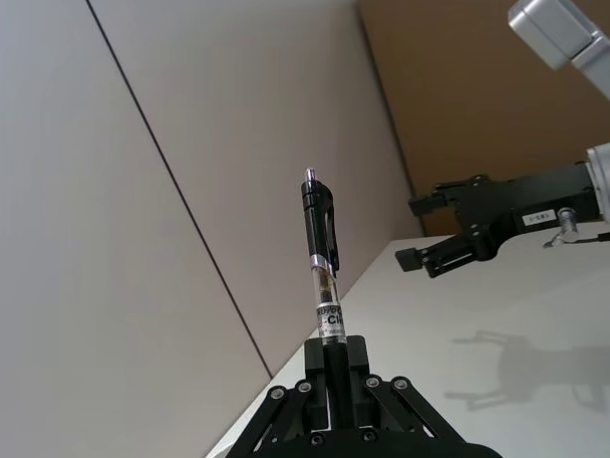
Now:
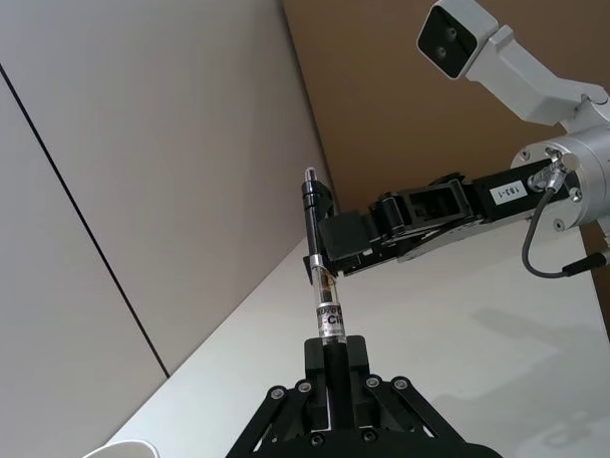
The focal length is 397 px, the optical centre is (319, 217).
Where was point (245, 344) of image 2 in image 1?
hidden
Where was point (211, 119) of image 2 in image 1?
[302, 134]
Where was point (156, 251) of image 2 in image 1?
[258, 260]
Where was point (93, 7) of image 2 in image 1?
[204, 42]
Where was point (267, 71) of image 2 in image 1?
[349, 84]
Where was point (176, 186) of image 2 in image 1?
[274, 199]
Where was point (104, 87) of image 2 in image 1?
[214, 112]
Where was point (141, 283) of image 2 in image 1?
[248, 290]
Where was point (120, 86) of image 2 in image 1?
[226, 110]
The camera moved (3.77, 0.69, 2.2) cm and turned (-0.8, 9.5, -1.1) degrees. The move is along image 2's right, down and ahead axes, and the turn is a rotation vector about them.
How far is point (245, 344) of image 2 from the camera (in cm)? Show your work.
In image 1: hidden, so can't triangulate
Estimated depth ≈ 54.8 cm
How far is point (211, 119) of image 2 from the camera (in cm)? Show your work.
In image 1: (302, 134)
Lens distortion: small
Corrected for the turn = (302, 134) rotated by (0.8, -9.5, 1.1) degrees = (237, 125)
Disparity in x = 237 - 211 = 26 px
Pixels from centre = 237 - 319 = -82 px
Depth = (focal length × move right - pixels from centre × move ahead) / disparity = (397 × 3.77 - (-82) × 2.2) / 26 = (1496.69 - (-180.4)) / 26 = 1677.09 / 26 = 64.5 cm
